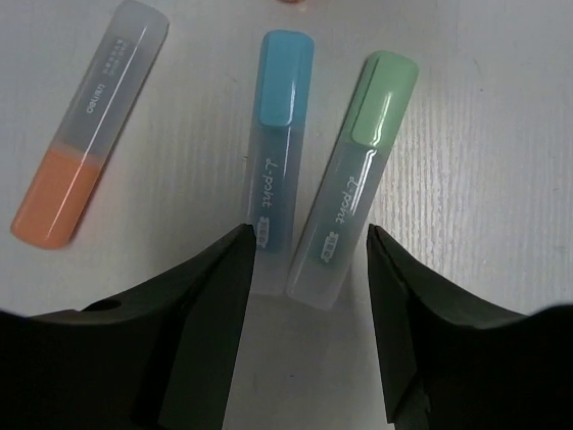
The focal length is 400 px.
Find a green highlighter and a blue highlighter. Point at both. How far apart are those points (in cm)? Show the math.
Green highlighter: at (352, 180), depth ≈ 17.9 cm
Blue highlighter: at (274, 139), depth ≈ 17.2 cm
Difference in the image plane ≈ 3.8 cm
Depth difference = 17.9 - 17.2 = 0.7 cm
Total distance = √(difference in the image plane² + depth difference²) = √(3.8² + 0.7²) = 3.9 cm
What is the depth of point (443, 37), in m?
0.190
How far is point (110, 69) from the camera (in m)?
0.176
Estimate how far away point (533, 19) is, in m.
0.190
